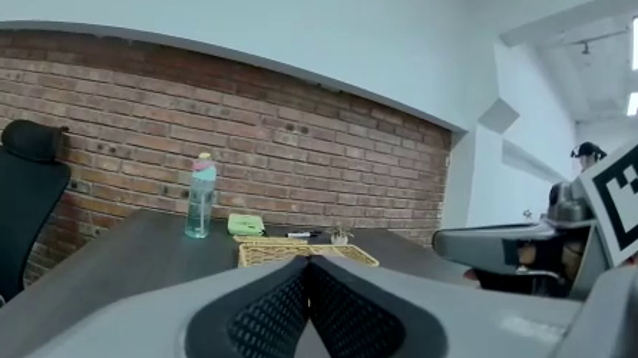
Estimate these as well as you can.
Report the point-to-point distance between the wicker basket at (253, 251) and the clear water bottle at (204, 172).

Roughly 31.0 cm.

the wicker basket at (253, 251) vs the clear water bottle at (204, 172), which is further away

The clear water bottle sits farther back.

